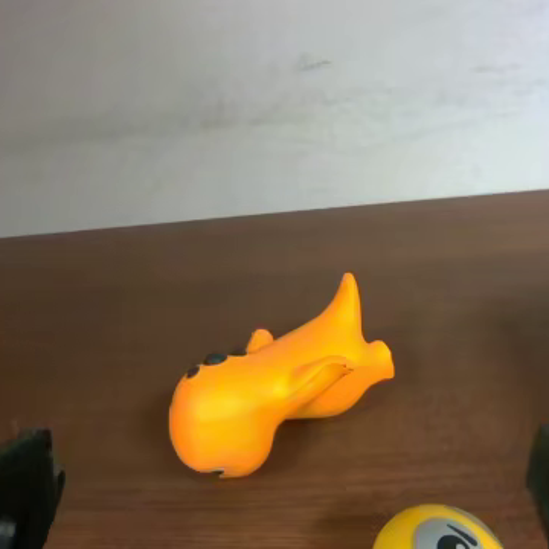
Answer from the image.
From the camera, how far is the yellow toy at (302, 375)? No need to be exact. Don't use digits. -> Twenty-eight centimetres
